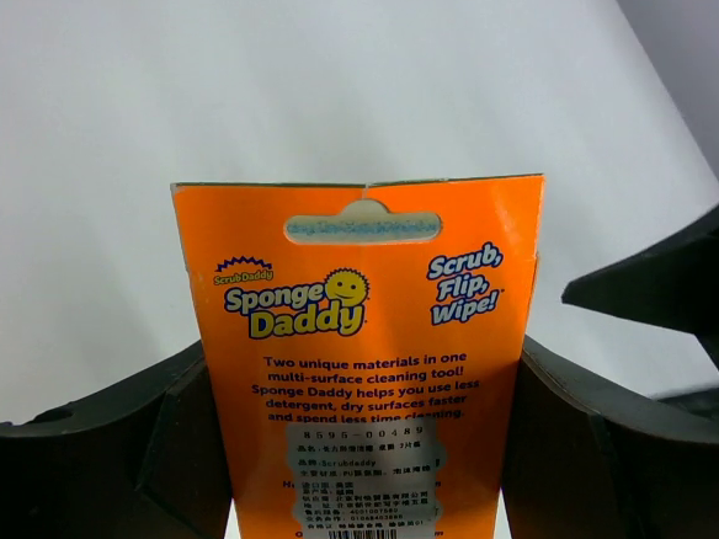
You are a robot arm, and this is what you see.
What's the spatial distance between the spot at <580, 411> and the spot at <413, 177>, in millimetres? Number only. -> 342
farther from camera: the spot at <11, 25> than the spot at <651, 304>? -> Yes
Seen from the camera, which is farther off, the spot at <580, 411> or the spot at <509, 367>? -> spot at <509, 367>
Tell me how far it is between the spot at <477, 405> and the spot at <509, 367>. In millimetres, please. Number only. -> 11
